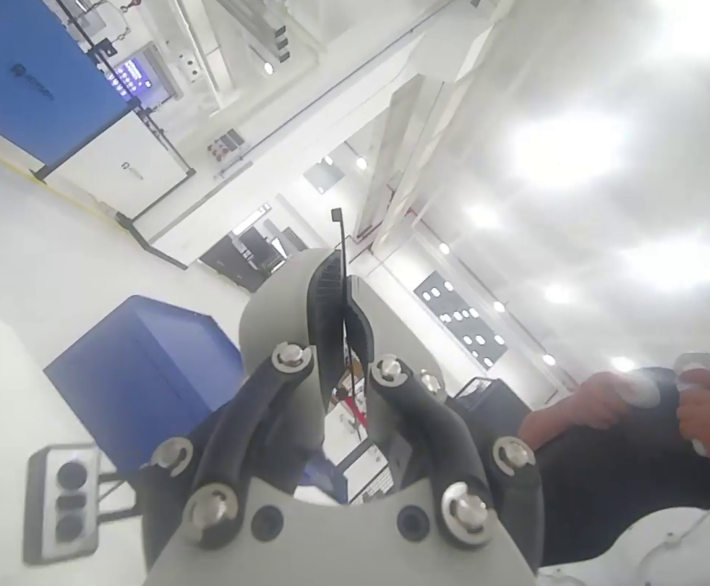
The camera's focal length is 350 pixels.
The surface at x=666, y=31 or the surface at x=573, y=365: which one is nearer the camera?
The surface at x=666, y=31, I think.

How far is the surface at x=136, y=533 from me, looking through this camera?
About 1.5 feet from the camera.

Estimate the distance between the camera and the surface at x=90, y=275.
Maybe 8.1 feet.

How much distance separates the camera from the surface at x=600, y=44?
It's 17.3 feet away.

